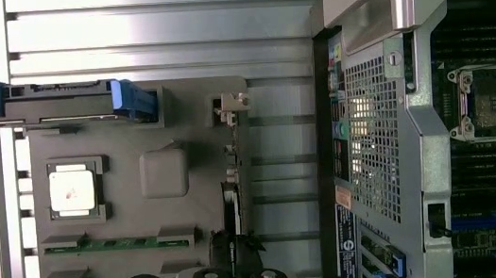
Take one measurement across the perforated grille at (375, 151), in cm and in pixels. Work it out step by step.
True span ≈ 11.2 cm
Endpoints: (369, 60), (379, 211)
Span in pixels = √((379 - 369)² + (211 - 60)²) = 151 px
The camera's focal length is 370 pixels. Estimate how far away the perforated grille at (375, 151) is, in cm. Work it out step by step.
Depth = focal length · true span / span in pixels = 370 · 11.2 / 151 = 27.4 cm
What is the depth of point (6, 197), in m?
0.376
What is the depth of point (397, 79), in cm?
23.1
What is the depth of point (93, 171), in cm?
35.9
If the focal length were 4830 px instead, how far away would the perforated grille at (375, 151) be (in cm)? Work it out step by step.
Depth = focal length · true span / span in pixels = 4830 · 11.2 / 151 = 358.3 cm
